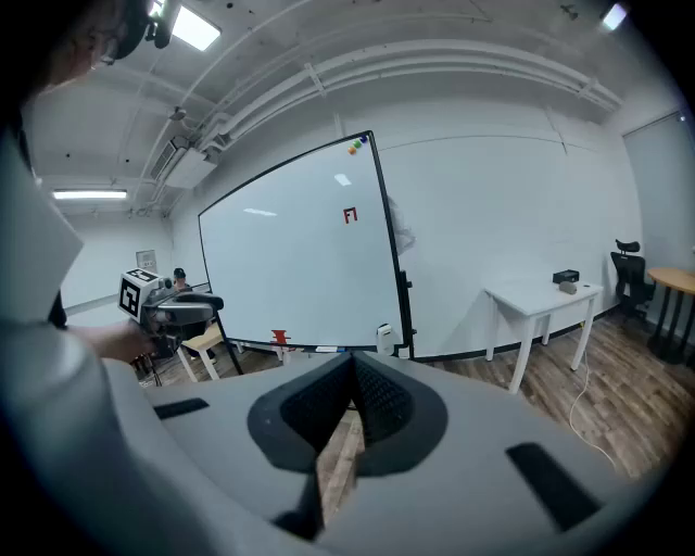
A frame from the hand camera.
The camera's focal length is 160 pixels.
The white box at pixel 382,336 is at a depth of 60.2 cm.
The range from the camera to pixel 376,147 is 54.9 cm.
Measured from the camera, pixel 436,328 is 145.9 cm away.
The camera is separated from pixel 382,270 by 62.5 cm.
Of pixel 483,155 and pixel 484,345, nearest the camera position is pixel 483,155.
